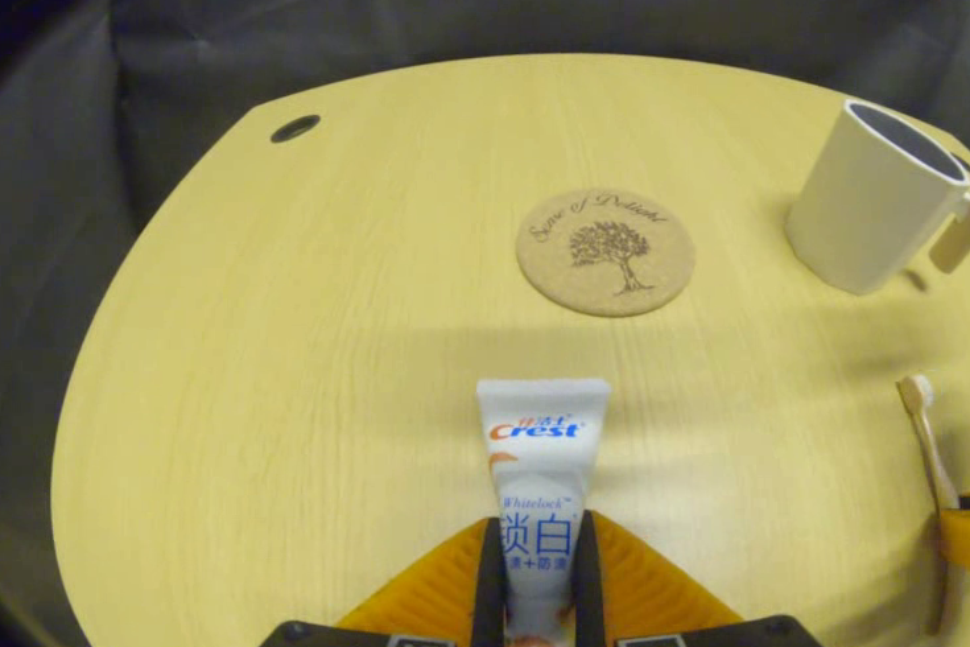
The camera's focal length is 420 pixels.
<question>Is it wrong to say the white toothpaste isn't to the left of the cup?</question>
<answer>Yes</answer>
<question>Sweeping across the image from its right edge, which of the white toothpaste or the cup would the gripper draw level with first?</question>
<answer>The cup</answer>
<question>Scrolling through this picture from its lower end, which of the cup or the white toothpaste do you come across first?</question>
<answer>The white toothpaste</answer>
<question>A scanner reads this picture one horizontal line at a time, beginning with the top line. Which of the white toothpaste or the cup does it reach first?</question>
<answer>The cup</answer>
